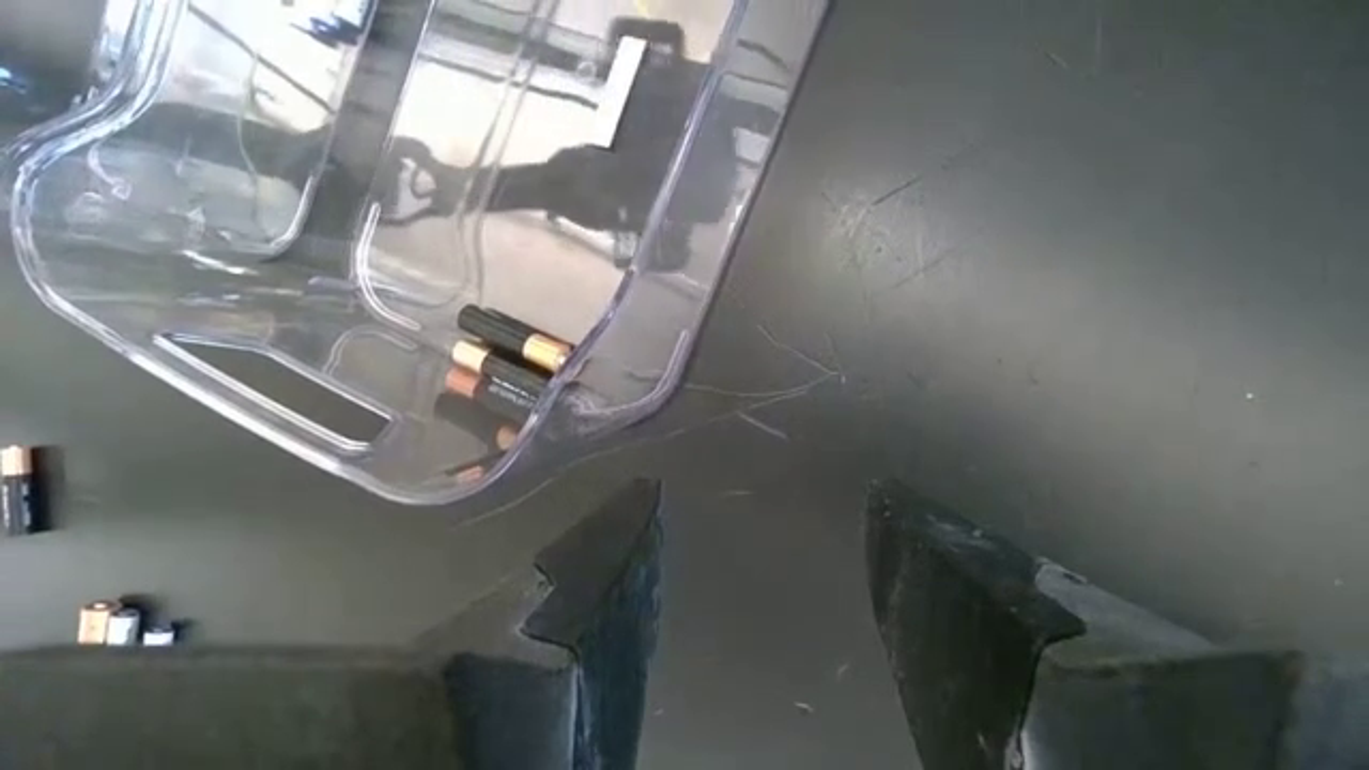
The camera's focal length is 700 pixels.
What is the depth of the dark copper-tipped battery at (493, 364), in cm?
27.0
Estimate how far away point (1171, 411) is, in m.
0.198
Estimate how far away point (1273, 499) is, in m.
0.191
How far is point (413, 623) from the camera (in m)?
0.274
